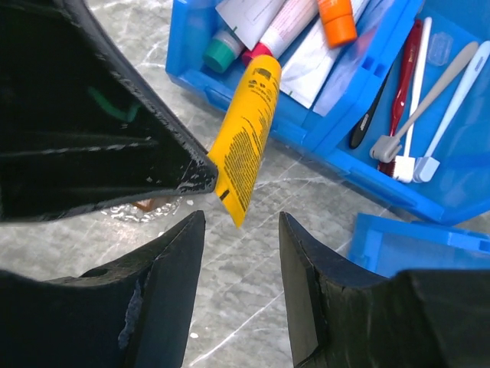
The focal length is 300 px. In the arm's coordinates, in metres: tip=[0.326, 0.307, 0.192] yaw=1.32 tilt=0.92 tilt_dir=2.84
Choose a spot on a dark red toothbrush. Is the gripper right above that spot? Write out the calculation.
Dark red toothbrush: pixel (406, 85)
Where the gripper would land: (239, 218)
Offset right in the picture ≈ 0.186 m
Offset up in the picture ≈ 0.132 m
Picture right, in the arm's axes = (cos(yaw), sin(yaw)) = (cos(1.32), sin(1.32)) = (0.248, 0.969)
Picture up, in the arm's axes = (-sin(yaw), cos(yaw)) = (-0.969, 0.248)
Move = offset right × picture right + offset up × picture up = 0.186 × (0.248, 0.969) + 0.132 × (-0.969, 0.248) = (-0.082, 0.213) m
Goal = tip + move = (0.326, 0.307) + (-0.082, 0.213) = (0.244, 0.520) m
Distance to move = √((-0.082)² + 0.213²) = 0.228 m
Lined up (within 0.02 m)? 0.228 ≥ 0.02, so no
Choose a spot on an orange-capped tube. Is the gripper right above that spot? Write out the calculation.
Orange-capped tube: pixel (337, 19)
Where the gripper would land: (239, 218)
Offset right in the picture ≈ 0.095 m
Offset up in the picture ≈ 0.178 m
Picture right, in the arm's axes = (cos(yaw), sin(yaw)) = (cos(1.32), sin(1.32)) = (0.248, 0.969)
Picture up, in the arm's axes = (-sin(yaw), cos(yaw)) = (-0.969, 0.248)
Move = offset right × picture right + offset up × picture up = 0.095 × (0.248, 0.969) + 0.178 × (-0.969, 0.248) = (-0.149, 0.136) m
Goal = tip + move = (0.326, 0.307) + (-0.149, 0.136) = (0.177, 0.443) m
Distance to move = √((-0.149)² + 0.136²) = 0.202 m
Lined up (within 0.02 m)? 0.202 ≥ 0.02, so no
